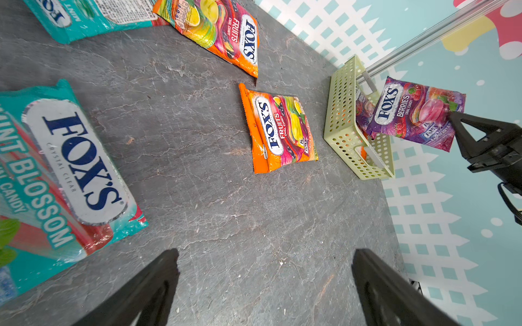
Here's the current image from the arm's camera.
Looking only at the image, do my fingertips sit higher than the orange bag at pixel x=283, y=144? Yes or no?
No.
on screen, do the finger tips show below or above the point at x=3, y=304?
Above.
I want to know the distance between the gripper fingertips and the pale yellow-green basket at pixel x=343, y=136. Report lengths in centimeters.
37.5 centimeters.
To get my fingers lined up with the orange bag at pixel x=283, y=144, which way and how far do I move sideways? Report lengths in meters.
Right by 0.035 meters.
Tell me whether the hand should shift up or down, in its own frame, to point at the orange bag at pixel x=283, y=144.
Down.
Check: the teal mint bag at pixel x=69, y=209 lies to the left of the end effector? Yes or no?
Yes.
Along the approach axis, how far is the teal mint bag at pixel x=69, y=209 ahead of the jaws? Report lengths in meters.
0.042 meters.
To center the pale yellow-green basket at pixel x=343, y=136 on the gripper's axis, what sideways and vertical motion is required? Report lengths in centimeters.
Right by 18.0 centimeters, down by 5.7 centimeters.
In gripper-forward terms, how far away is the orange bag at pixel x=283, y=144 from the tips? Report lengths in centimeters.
22.8 centimeters.
